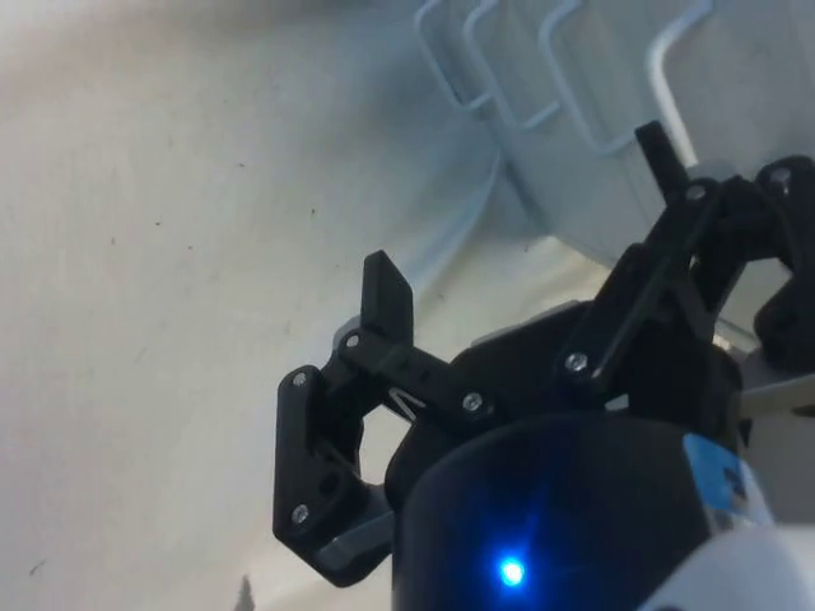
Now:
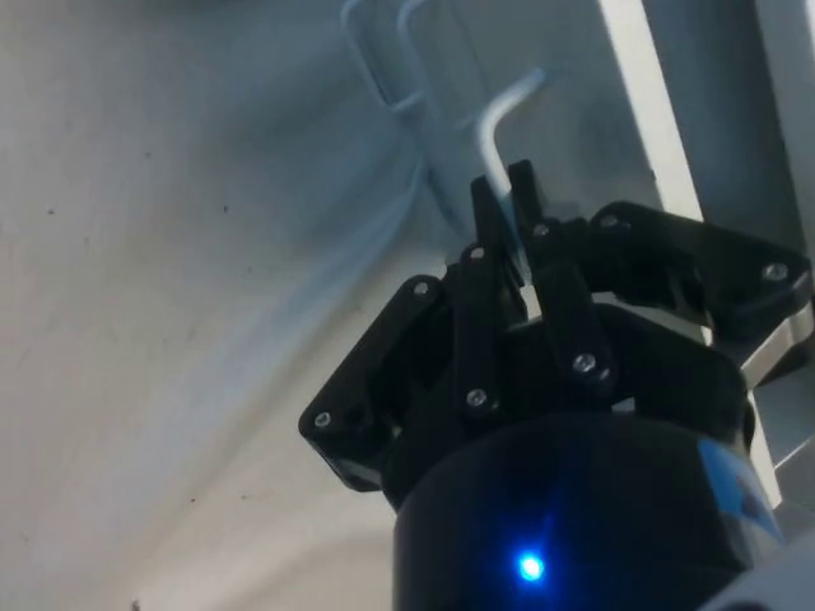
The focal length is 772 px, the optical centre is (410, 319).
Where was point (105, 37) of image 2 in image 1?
[198, 58]
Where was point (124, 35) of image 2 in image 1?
[215, 55]
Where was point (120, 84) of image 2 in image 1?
[213, 101]
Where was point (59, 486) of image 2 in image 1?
[175, 468]
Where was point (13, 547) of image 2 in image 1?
[137, 524]
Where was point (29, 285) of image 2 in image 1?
[142, 289]
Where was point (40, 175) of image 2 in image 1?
[146, 188]
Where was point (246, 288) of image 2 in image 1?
[335, 283]
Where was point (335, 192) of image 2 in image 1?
[415, 189]
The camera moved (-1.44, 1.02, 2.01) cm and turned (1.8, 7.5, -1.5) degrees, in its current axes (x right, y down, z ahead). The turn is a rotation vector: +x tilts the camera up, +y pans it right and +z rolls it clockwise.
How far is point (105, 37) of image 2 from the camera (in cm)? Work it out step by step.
Same point in image 1: (198, 58)
Lens distortion: small
Corrected for the turn = (198, 58) rotated by (-1.8, -7.5, 1.5) degrees = (95, 67)
Disparity in y = 67 - 37 = 30 px
Pixels from centre = 67 - 319 = -252 px
Depth = (focal length × move down - pixels from centre × move ahead) / disparity = (772 × 1.02 - (-252) × 2.01) / 30 = (787.44 - (-506.52)) / 30 = 1293.96 / 30 = 43.1 cm
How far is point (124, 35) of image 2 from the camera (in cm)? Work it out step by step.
Same point in image 1: (215, 55)
Lens distortion: small
Corrected for the turn = (215, 55) rotated by (-1.8, -7.5, 1.5) degrees = (113, 65)
Disparity in y = 65 - 35 = 30 px
Pixels from centre = 65 - 319 = -254 px
Depth = (focal length × move down - pixels from centre × move ahead) / disparity = (772 × 1.02 - (-254) × 2.01) / 30 = (787.44 - (-510.54)) / 30 = 1297.98 / 30 = 43.3 cm
